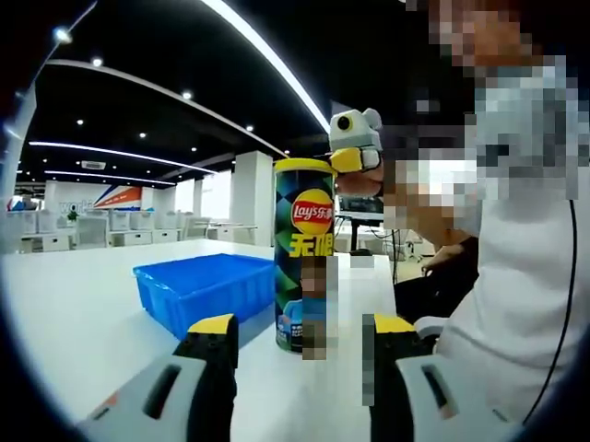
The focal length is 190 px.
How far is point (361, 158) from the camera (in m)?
0.219
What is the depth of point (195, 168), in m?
5.208
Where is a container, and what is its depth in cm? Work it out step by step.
Location: (304, 211)
Edge pixels: (275, 255), (330, 255)
Span in the image = 330 − 275 = 55 px
True span ≈ 5.5 cm
Distance = focal length × true span ÷ span in the image = 190 × 5.5 ÷ 55 = 19.0 cm
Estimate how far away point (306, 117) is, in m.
3.227
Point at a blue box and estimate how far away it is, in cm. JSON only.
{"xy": [224, 292], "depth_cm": 21.3}
